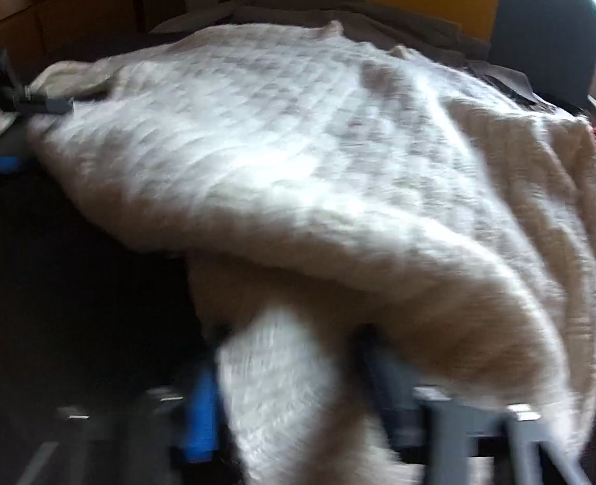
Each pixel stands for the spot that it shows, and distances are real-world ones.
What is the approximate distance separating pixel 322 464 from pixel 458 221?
0.131 m

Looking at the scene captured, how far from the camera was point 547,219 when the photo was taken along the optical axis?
0.511 ft

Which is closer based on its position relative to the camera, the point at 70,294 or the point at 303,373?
the point at 303,373

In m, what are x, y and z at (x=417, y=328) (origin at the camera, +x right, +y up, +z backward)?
(0.045, -0.032, -0.111)

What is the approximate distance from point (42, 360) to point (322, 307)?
16.2 centimetres

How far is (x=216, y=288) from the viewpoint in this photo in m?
0.120

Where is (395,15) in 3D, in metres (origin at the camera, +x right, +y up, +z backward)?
(0.268, 0.616, -0.685)

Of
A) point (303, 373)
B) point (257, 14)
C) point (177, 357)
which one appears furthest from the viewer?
point (257, 14)

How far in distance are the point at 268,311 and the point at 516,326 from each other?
0.305ft

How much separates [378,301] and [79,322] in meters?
0.161

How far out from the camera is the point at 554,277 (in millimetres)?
142

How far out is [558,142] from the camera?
188 millimetres

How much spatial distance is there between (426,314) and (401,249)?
2.7cm

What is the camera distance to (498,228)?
0.507 ft

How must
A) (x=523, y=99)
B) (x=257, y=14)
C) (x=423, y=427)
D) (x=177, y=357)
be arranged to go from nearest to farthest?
(x=423, y=427)
(x=177, y=357)
(x=523, y=99)
(x=257, y=14)

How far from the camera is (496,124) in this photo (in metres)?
0.210

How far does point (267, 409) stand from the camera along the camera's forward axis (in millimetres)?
90

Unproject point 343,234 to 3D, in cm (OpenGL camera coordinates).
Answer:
(1.5, 0.3, -10.7)

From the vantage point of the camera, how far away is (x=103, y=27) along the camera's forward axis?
881mm

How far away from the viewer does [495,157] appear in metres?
0.200

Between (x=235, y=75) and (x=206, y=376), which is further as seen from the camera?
(x=235, y=75)

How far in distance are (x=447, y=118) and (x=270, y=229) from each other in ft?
0.678

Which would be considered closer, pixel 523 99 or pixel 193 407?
pixel 193 407
